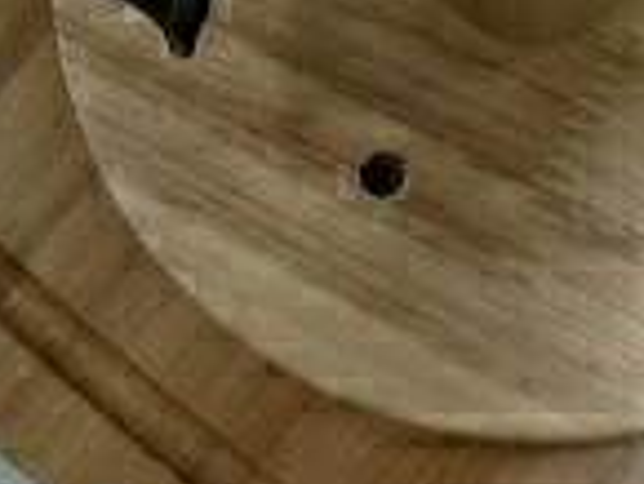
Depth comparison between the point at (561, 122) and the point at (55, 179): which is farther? point at (55, 179)
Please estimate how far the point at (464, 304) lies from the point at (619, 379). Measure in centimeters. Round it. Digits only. 2
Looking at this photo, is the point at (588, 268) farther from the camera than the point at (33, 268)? No.
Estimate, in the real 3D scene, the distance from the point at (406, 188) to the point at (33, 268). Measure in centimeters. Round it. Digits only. 7
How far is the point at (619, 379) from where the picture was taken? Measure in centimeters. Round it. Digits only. 19
